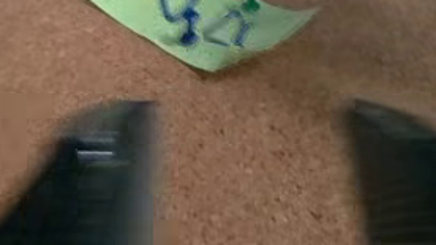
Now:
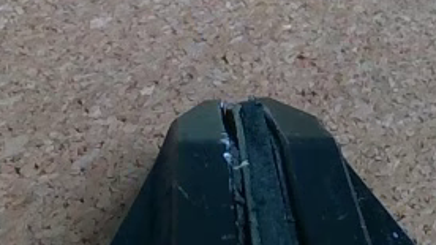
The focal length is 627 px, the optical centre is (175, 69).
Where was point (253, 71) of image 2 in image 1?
[241, 140]
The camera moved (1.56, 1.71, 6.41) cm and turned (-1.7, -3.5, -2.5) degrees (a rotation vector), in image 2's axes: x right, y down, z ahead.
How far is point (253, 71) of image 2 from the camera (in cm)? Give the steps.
Match in image 1: (241, 140)
Lens distortion: small
Without the rotation = (241, 140) rotated by (1.7, 3.5, 2.5) degrees = (277, 125)
Disparity in y = 125 − 71 = 54 px
Pixels from centre = 125 − 69 = 56 px
Depth = (focal length × move down − pixels from centre × move ahead) ÷ disparity = (627 × 1.71 − 56 × 6.41) ÷ 54 = (1072.17 − 358.96) ÷ 54 = 713.21 ÷ 54 = 13.2 cm
